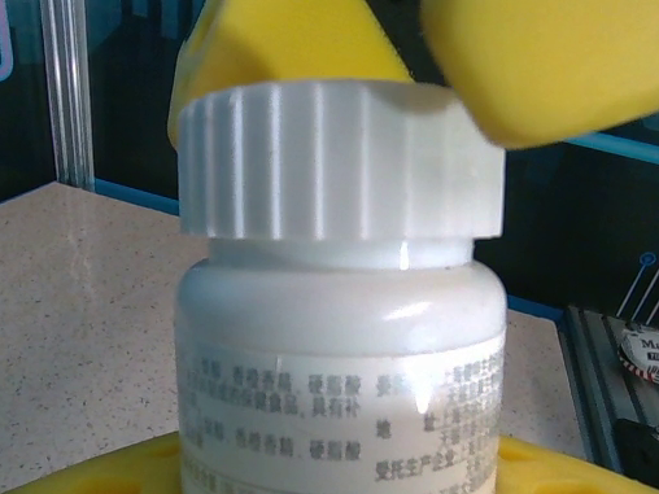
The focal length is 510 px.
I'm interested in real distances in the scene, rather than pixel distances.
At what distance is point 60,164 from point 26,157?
5.2cm

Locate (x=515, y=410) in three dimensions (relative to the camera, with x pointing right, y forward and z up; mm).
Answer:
(170, 453, -149)

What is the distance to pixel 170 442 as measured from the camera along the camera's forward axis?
0.077 meters

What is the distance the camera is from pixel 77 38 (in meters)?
0.673

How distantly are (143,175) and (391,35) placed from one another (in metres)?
0.700

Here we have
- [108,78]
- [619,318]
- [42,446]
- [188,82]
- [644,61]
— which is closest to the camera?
[644,61]

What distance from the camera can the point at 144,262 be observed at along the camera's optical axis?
0.575 metres

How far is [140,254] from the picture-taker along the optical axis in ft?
1.929

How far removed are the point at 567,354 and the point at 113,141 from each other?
0.671 m

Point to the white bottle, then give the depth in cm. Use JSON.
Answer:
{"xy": [343, 390], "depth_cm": 4.6}

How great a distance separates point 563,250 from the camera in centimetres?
62.2

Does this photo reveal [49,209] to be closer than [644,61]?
No

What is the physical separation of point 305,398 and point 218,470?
1.4cm

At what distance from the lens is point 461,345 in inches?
1.94

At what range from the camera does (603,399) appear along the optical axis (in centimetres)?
48.5

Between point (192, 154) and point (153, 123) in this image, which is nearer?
point (192, 154)

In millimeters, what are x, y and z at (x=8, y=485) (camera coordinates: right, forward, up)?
(-205, 312, -152)

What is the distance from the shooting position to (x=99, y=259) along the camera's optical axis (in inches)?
22.13
